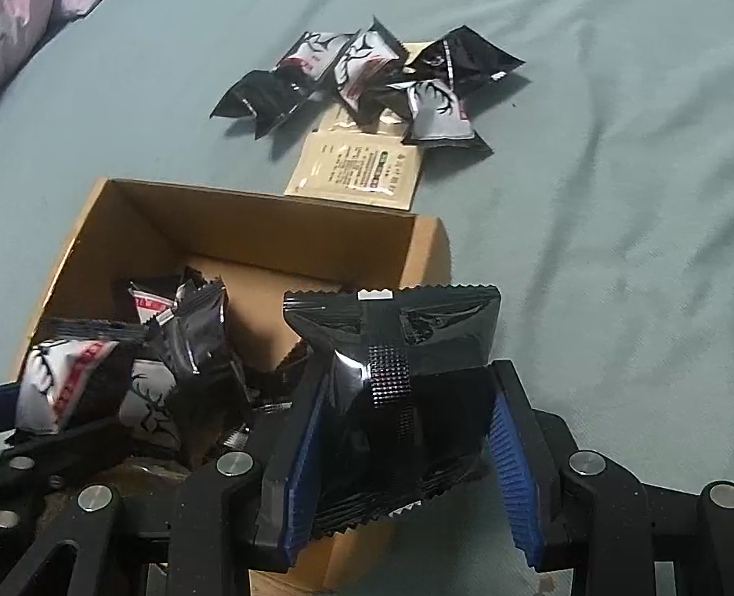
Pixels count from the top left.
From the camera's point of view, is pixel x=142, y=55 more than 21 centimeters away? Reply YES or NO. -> YES
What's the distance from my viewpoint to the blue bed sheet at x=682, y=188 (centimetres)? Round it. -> 22
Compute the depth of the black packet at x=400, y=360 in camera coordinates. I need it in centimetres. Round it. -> 11
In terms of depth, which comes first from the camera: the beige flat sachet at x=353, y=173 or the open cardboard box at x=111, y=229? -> open cardboard box
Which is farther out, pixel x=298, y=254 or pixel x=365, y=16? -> pixel x=365, y=16
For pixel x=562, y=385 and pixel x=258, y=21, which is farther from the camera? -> pixel x=258, y=21
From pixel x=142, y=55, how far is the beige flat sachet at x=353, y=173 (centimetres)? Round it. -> 33
